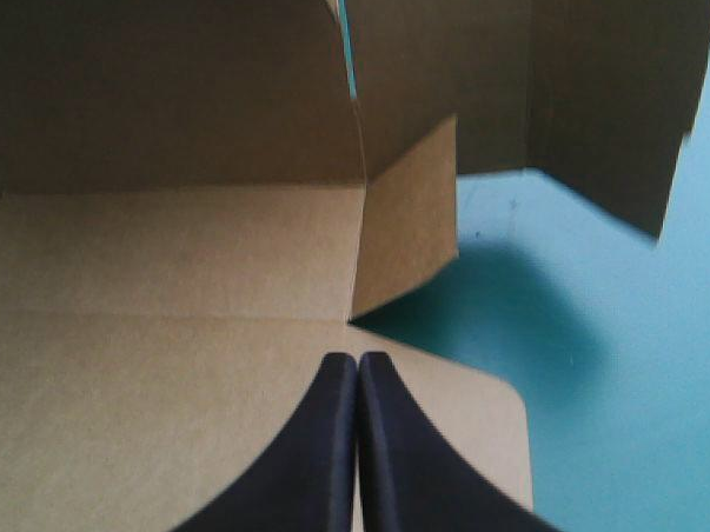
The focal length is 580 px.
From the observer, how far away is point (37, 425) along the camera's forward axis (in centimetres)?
31.2

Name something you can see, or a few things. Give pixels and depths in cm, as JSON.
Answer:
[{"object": "tray", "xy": [148, 257], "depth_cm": 37.3}]

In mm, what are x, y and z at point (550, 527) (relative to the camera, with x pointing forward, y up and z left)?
(65, -28, -21)

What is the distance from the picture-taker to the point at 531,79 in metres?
0.311

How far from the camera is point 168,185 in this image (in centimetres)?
39.3

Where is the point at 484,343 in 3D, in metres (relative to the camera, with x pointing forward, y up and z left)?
(0.331, -0.043, -0.073)

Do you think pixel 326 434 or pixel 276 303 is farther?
pixel 276 303

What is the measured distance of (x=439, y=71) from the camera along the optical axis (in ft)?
1.018

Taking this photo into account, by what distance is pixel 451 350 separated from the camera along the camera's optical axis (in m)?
0.329

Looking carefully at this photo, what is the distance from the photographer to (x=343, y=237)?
36.9 cm

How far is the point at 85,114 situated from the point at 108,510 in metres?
0.222

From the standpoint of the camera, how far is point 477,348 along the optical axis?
1.079 feet

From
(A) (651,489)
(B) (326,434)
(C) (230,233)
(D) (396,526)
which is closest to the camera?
(D) (396,526)

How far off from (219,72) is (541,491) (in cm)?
26.8

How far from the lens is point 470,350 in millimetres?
328

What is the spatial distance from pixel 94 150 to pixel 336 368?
321 millimetres

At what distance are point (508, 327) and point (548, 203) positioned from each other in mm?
110

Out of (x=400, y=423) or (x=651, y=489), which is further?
(x=651, y=489)
